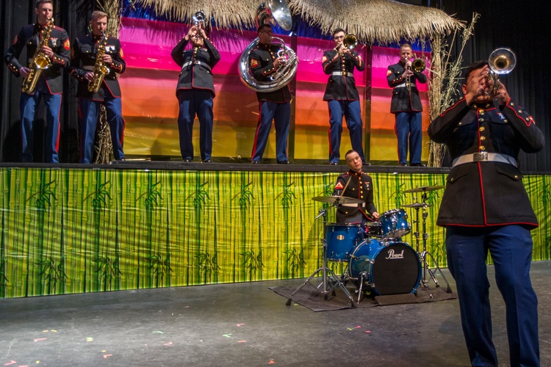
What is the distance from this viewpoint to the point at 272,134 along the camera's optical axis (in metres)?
8.72

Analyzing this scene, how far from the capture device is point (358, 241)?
206 inches

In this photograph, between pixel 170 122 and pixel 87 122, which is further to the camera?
pixel 170 122

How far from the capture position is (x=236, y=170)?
6.21 m

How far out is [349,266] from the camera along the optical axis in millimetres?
5392

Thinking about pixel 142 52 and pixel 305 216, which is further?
pixel 142 52

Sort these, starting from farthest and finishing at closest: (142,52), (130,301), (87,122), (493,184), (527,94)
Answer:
(527,94), (142,52), (87,122), (130,301), (493,184)

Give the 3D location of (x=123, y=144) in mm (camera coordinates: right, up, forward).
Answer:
(-1981, 511, 7297)

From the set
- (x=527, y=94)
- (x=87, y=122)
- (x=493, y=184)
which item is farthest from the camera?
(x=527, y=94)

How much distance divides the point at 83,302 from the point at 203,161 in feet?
7.62

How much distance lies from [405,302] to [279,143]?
113 inches

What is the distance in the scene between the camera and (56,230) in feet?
17.8

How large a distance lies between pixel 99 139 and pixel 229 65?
229 cm

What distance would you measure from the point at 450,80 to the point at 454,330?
612cm

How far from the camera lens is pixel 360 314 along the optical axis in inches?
183

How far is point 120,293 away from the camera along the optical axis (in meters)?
5.57

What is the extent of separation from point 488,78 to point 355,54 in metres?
4.76

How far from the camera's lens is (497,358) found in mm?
3117

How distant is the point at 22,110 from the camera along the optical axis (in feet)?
20.0

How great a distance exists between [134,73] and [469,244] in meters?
5.93

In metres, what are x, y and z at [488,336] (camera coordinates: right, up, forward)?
(1.12, -0.80, 2.96)

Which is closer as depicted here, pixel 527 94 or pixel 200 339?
pixel 200 339

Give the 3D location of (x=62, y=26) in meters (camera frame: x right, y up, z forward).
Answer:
(-2.75, 2.04, 7.25)
